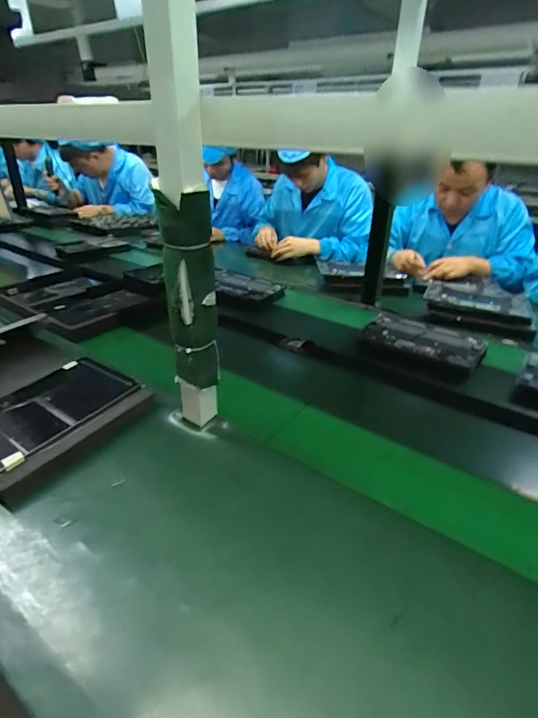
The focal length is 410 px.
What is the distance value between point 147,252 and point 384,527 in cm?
142.7

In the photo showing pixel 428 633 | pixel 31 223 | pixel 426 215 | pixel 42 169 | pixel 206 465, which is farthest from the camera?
pixel 42 169

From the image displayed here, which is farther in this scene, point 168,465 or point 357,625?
point 168,465

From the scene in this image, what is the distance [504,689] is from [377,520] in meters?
0.18

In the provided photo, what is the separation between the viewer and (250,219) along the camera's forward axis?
1865mm

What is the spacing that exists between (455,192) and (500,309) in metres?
0.46

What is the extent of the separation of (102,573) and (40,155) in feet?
8.15

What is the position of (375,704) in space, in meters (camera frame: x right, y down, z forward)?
(0.095, 0.309, 0.367)

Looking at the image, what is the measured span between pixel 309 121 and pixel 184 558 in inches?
45.26

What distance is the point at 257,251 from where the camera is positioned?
5.167 feet

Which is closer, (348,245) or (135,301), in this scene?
(135,301)

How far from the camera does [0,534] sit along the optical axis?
504 millimetres

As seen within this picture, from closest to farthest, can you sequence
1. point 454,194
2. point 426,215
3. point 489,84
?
point 489,84
point 454,194
point 426,215

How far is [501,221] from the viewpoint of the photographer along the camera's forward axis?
1.34 meters

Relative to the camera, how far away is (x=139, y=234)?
180.2 centimetres

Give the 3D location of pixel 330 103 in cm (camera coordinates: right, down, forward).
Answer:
(17.5, -72.5, 116.5)

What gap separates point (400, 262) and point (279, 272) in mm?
448

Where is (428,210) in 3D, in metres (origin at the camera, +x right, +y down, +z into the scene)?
(0.564, -0.525, 1.448)

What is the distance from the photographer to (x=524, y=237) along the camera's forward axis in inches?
53.15

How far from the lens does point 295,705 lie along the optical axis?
1.212 feet

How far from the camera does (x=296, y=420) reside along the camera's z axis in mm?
688

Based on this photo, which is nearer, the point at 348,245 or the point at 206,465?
the point at 206,465

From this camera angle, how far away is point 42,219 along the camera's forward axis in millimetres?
1956
